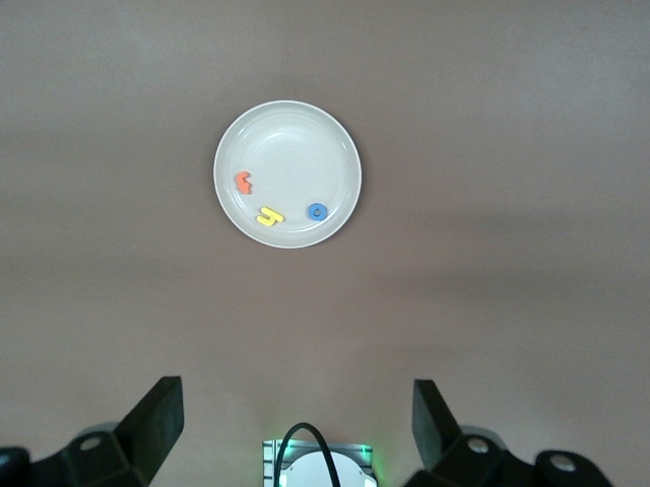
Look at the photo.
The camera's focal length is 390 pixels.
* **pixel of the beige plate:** (294, 142)
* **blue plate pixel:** No blue plate in this image
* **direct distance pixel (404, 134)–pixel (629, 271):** 0.40 m
